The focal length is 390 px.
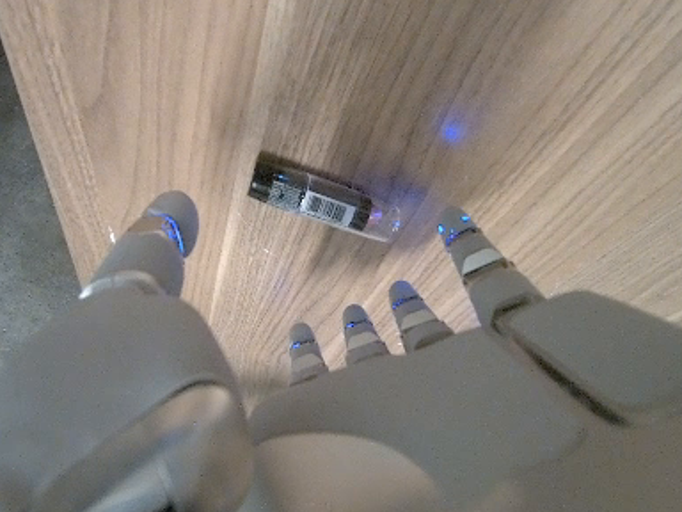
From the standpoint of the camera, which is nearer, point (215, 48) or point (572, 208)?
point (215, 48)

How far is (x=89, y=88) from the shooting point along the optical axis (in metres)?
0.17

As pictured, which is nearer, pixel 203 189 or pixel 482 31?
pixel 482 31

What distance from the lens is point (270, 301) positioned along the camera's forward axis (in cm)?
29.3

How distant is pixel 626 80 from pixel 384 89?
86 millimetres

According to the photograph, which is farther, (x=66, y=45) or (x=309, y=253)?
(x=309, y=253)

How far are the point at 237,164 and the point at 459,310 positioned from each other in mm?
177

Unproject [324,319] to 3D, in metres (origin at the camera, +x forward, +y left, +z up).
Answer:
(0.308, 0.015, -0.045)

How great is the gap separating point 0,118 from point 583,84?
1.31m

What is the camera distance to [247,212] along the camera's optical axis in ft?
0.73

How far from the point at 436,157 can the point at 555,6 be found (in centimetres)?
6.4

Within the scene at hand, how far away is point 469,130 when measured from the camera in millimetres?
179

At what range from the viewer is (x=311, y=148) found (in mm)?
187

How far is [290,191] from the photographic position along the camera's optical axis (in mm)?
183

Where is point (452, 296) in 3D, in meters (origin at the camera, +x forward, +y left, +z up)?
(0.273, -0.071, -0.024)

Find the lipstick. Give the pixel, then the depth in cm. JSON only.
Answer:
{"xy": [325, 203], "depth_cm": 18.9}

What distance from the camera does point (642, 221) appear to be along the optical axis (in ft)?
0.71

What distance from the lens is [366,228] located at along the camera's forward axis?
0.20m
